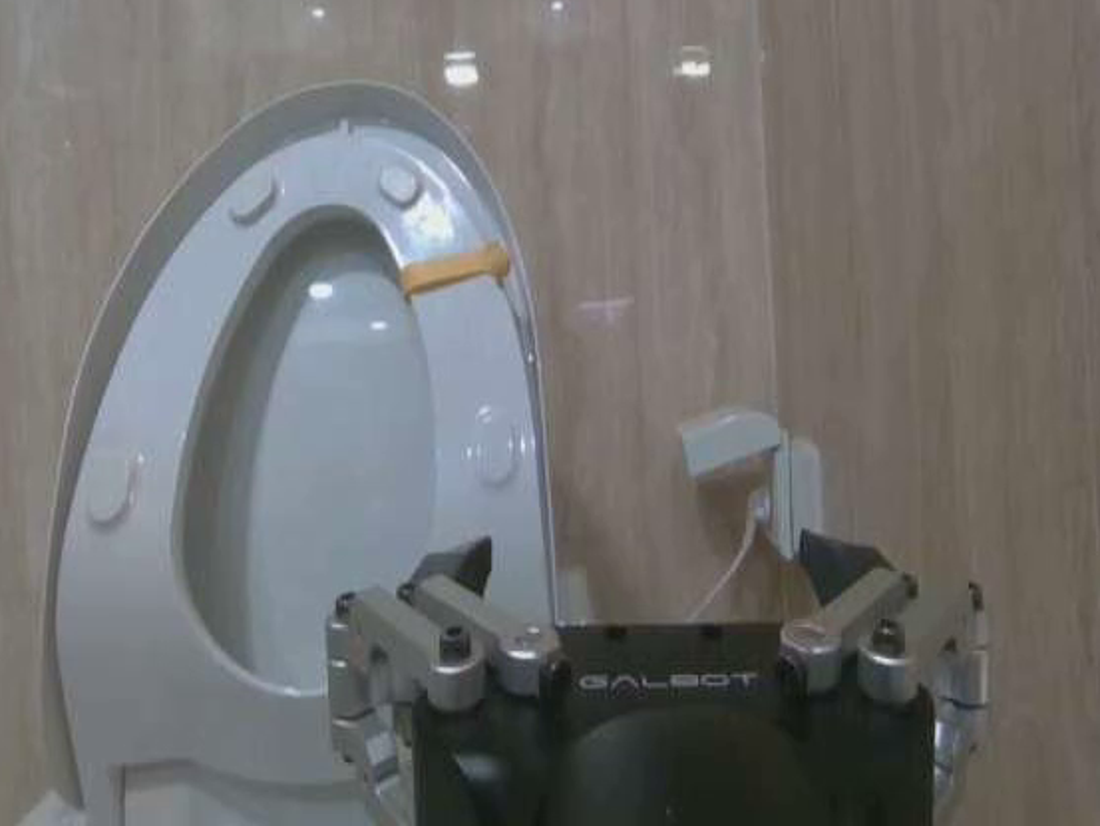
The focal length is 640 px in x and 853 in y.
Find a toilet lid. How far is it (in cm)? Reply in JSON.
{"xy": [307, 413], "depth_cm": 58.1}
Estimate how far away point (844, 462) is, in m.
0.686
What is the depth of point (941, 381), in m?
0.494
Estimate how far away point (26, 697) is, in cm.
77.2
